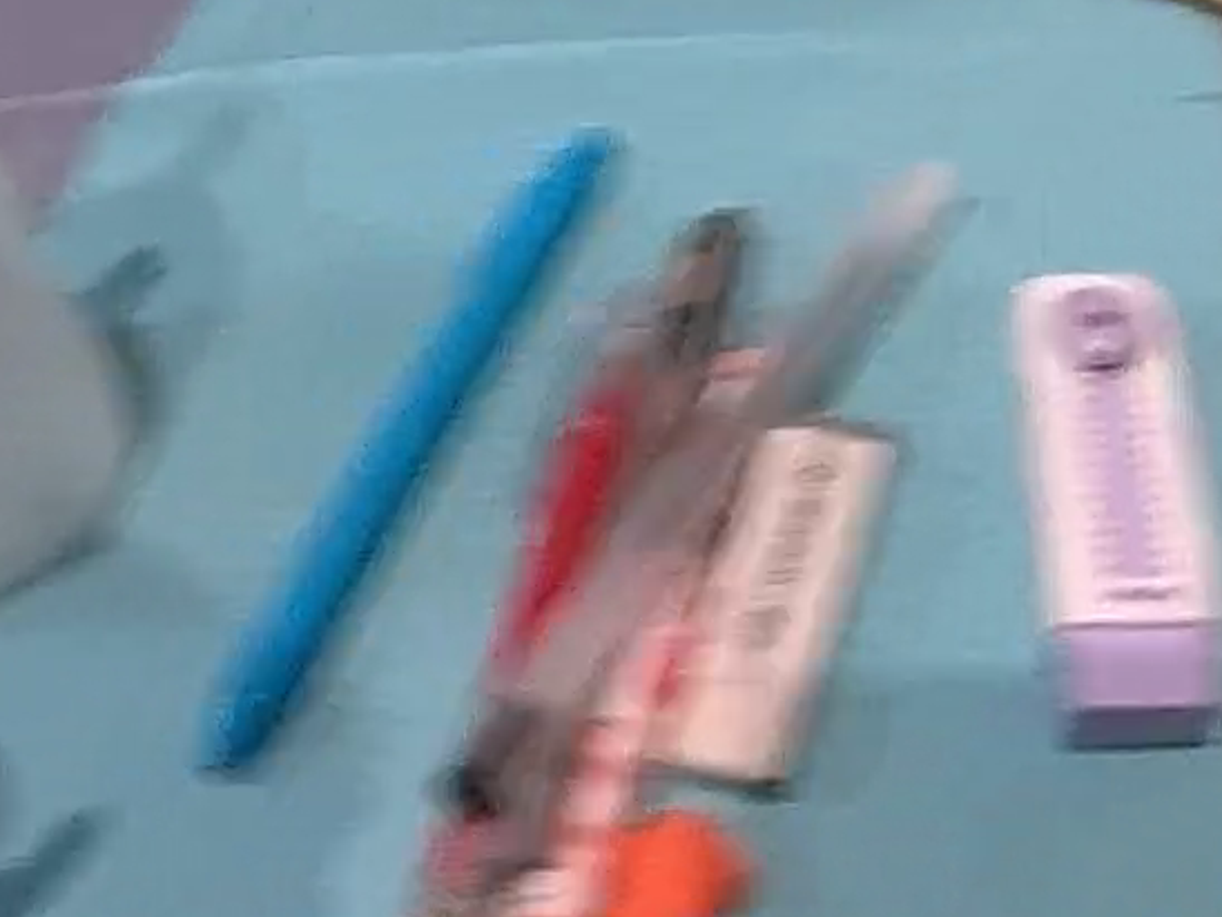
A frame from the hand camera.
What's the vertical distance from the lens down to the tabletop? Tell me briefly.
The camera is 16.3 cm above the tabletop.
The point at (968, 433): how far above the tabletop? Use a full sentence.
Relative to the tabletop, the height of the point at (968, 433) is 0.0 cm.
